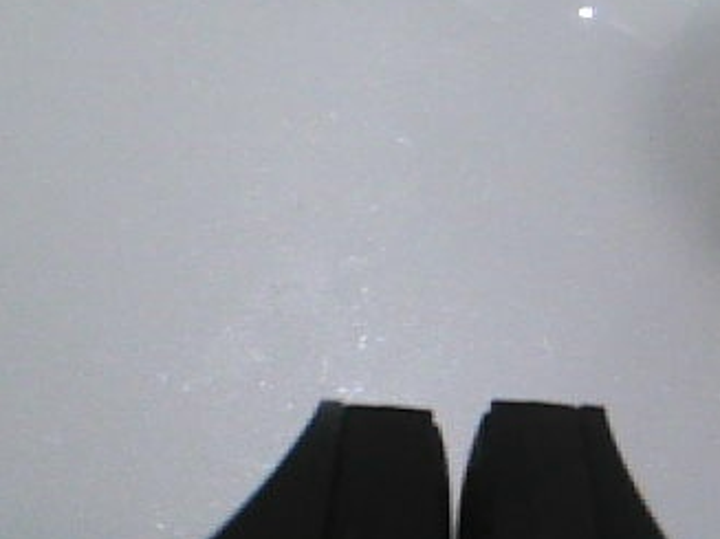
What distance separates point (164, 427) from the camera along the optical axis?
390mm

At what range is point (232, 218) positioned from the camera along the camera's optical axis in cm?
45.5

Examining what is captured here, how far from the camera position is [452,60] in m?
0.518

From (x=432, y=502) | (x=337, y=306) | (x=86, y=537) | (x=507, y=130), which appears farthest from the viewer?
(x=507, y=130)

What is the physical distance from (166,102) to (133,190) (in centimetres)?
5.7

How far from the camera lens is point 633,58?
51.6 cm

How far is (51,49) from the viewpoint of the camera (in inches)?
20.91

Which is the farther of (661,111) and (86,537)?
(661,111)

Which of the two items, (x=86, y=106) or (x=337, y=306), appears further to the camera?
(x=86, y=106)

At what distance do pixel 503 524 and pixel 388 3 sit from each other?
483 mm

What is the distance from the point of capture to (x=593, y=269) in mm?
430

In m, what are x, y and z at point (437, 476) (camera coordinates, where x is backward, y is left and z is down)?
(-0.102, -0.007, 0.019)

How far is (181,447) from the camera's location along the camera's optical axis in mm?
385

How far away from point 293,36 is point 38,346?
205 mm

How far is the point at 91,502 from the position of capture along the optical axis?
0.373 m

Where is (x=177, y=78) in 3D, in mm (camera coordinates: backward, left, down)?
(-515, 85, -90)

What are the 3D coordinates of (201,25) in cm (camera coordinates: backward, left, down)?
(-54.1, 7.8, -12.1)

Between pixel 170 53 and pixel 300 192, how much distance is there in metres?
0.116

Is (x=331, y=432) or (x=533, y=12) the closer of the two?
(x=331, y=432)

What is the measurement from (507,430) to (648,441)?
0.937 feet

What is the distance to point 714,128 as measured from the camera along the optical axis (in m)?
0.482

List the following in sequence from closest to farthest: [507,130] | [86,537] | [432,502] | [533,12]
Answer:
[432,502] → [86,537] → [507,130] → [533,12]

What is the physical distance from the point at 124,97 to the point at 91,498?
0.672 feet
